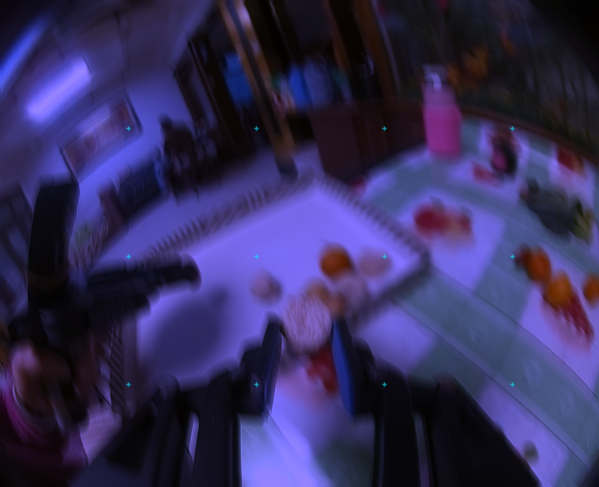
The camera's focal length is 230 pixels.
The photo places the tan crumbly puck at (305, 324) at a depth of 11.8 cm.
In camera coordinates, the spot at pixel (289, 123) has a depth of 176.5 cm.
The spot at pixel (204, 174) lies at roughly 302.6 cm from the camera.
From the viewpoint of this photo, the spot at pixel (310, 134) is 186.6 cm away.
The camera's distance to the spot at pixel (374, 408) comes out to 6.4 cm.
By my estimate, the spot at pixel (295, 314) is 12.1 cm from the camera.
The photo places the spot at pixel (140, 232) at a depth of 280.0 cm.
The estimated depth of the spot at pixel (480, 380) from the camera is 12.0 cm.
